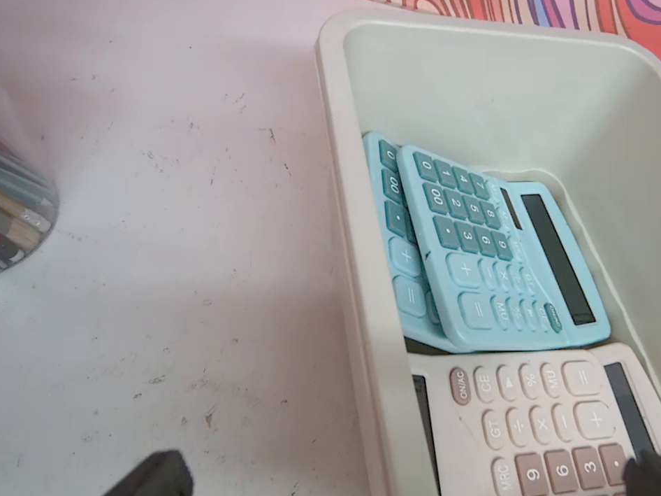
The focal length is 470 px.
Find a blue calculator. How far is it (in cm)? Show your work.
Pixel: (420, 320)
Edges: (369, 133), (431, 346)
Apparent span = √((431 − 369)² + (346 − 133)²) = 222 px
True span ≈ 12.3 cm
Distance from the camera = focal length × true span / apparent span = 470 × 12.3 / 222 = 26.0 cm
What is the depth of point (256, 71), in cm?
40.4
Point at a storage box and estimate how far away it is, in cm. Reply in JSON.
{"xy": [560, 107], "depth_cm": 31.7}
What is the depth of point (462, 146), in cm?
32.1
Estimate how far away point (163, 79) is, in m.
0.37
